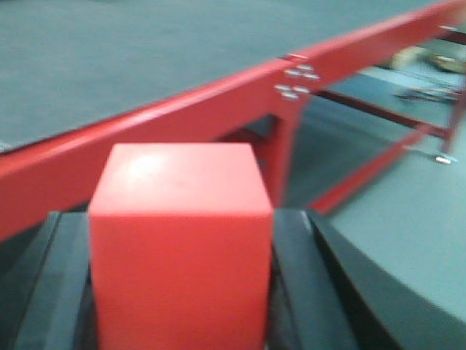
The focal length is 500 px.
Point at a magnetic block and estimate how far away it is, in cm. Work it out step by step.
Location: (180, 252)
Edge pixels: (90, 255), (271, 250)
Apparent size = sqrt((271 - 90)^2 + (255 - 250)^2) = 181 px
True size: about 3.4 cm
Depth = focal length * true size / apparent size = 500 * 3.4 / 181 = 9.4 cm
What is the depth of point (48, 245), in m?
0.10
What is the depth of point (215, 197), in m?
0.09
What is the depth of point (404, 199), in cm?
192.7
